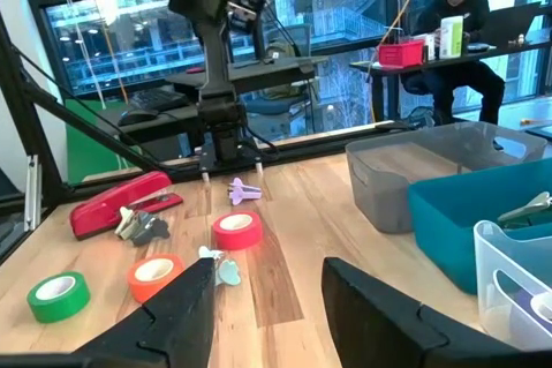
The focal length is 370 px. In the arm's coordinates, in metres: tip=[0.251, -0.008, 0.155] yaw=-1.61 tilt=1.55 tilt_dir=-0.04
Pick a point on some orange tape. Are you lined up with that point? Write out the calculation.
Orange tape: at (158, 269)
Where the gripper would land, going straight down: below the picture
Error right in the picture ≈ -0.130 m
Error up in the picture ≈ 0.272 m
Picture right, in the arm's axes = (cos(yaw), sin(yaw)) = (cos(-1.61), sin(-1.61)) = (-0.039, -0.999)
Picture up, in the arm's axes = (-sin(yaw), cos(yaw)) = (0.999, -0.039)
Move = error right × picture right + error up × picture up = -0.130 × (-0.039, -0.999) + 0.272 × (0.999, -0.039) = (0.277, 0.119) m
New position = tip + move = (0.251, -0.008) + (0.277, 0.119) = (0.528, 0.111) m
Distance to move = √(0.277² + 0.119²) = 0.301 m
Lined up (within 0.02 m)? 0.301 ≥ 0.02, so no
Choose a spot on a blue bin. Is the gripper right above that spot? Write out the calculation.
Blue bin: at (455, 201)
Where the gripper would land, going straight down: below the picture
Error right in the picture ≈ 0.212 m
Error up in the picture ≈ 0.290 m
Picture right, in the arm's axes = (cos(yaw), sin(yaw)) = (cos(-1.61), sin(-1.61)) = (-0.039, -0.999)
Picture up, in the arm's axes = (-sin(yaw), cos(yaw)) = (0.999, -0.039)
Move = error right × picture right + error up × picture up = 0.212 × (-0.039, -0.999) + 0.290 × (0.999, -0.039) = (0.281, -0.223) m
New position = tip + move = (0.251, -0.008) + (0.281, -0.223) = (0.532, -0.231) m
Distance to move = √(0.281² + (-0.223)²) = 0.359 m
Lined up (within 0.02 m)? 0.359 ≥ 0.02, so no
